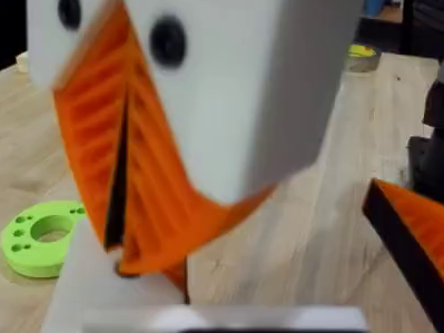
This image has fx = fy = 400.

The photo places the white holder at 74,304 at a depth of 11.5 centimetres.
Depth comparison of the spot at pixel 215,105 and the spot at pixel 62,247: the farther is the spot at pixel 62,247.
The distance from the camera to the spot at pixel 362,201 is 47.0 centimetres.
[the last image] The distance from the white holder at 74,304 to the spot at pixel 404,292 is 32.7 centimetres.
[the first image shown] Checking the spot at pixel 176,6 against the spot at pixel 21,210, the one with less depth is the spot at pixel 176,6.
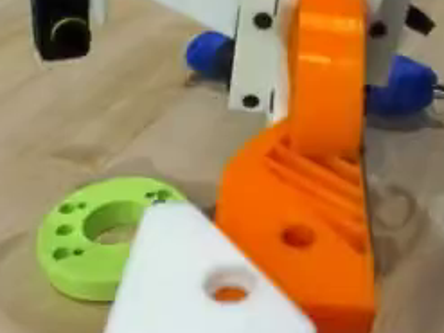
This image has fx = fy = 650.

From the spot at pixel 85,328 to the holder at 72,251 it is 4.3 centimetres.
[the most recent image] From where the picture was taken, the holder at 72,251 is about 38.3 centimetres away.
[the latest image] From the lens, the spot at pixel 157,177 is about 46.2 centimetres away.
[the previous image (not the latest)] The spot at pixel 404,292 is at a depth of 36.6 centimetres.
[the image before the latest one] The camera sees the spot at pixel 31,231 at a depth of 36.2 centimetres.
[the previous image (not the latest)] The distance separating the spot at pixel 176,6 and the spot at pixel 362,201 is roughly 42.2 centimetres.
